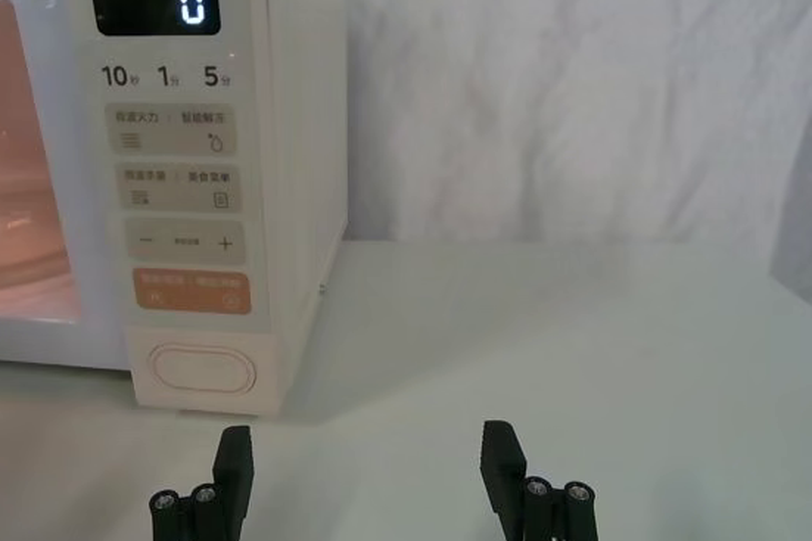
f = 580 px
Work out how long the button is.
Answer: 5.5 centimetres
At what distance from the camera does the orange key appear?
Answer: 28.2 centimetres
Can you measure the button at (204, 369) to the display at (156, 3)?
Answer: 17.5 centimetres
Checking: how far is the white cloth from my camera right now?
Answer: 56.3 centimetres
